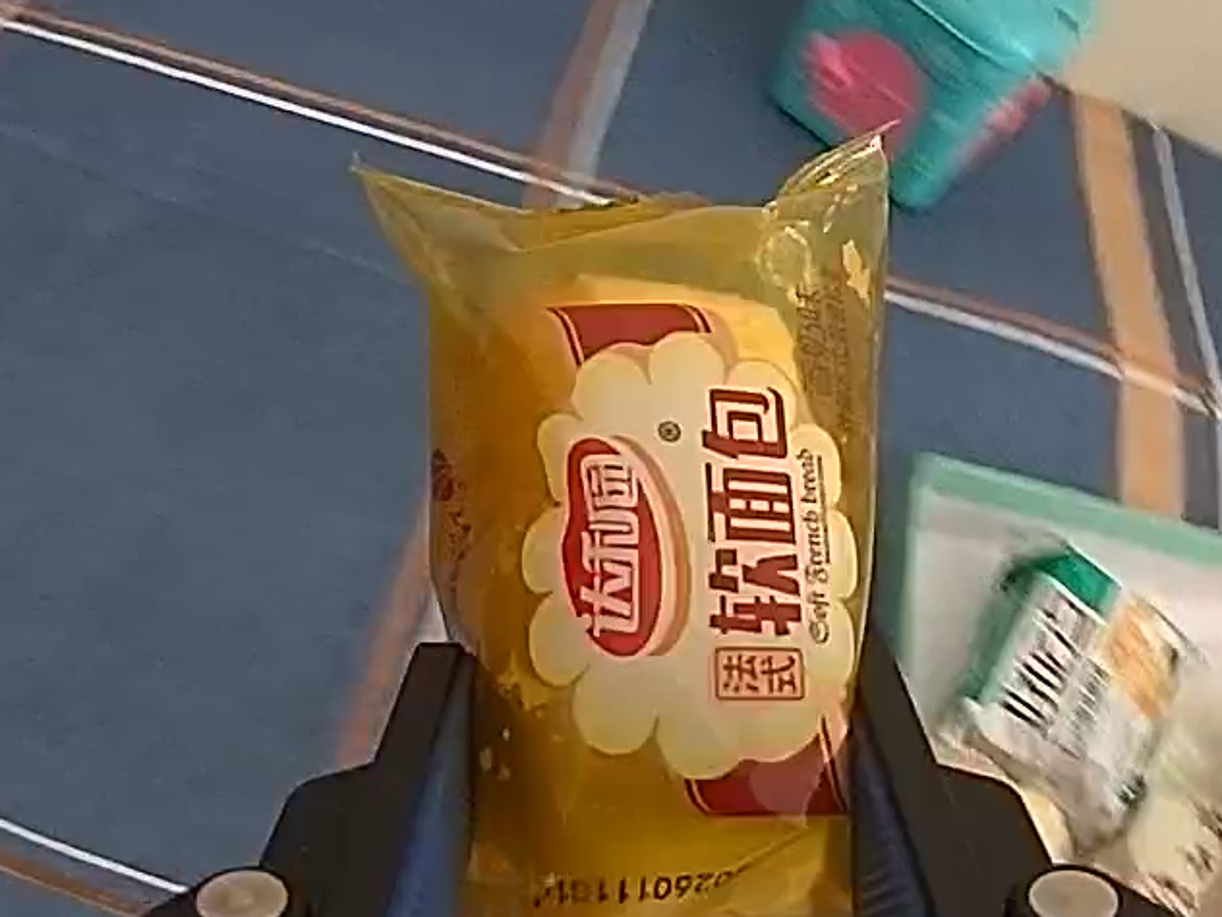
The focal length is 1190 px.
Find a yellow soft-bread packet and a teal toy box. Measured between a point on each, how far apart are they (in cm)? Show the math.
Yellow soft-bread packet: pixel (650, 378), depth: about 11.8 cm
Teal toy box: pixel (931, 37), depth: about 36.2 cm
Offset in the image plane: about 14.1 cm
Depth offset = 36.2 - 11.8 = 24.4 cm
Distance = sqrt(offset in the image plane^2 + depth offset^2) = sqrt(14.1^2 + 24.4^2) = 28.2 cm
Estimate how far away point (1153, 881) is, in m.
0.264
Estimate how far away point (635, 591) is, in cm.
10.9
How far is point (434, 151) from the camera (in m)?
0.355
